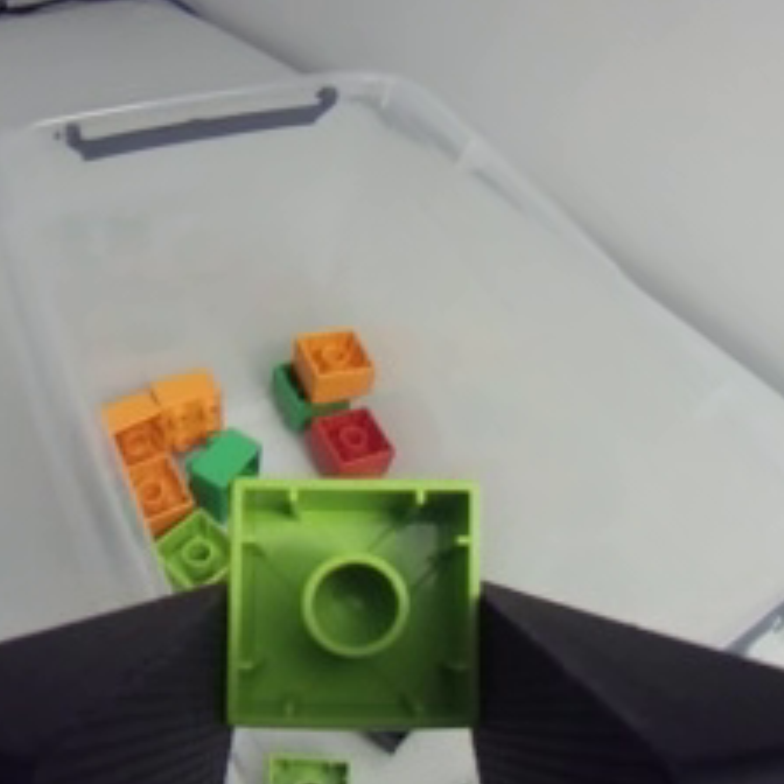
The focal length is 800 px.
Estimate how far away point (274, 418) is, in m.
0.42
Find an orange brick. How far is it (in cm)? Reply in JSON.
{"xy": [330, 355], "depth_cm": 39.6}
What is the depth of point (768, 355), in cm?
52.0
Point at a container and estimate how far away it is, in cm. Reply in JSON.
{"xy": [243, 218], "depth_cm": 35.3}
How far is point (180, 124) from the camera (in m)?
0.31
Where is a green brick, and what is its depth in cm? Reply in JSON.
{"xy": [351, 642], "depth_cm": 9.6}
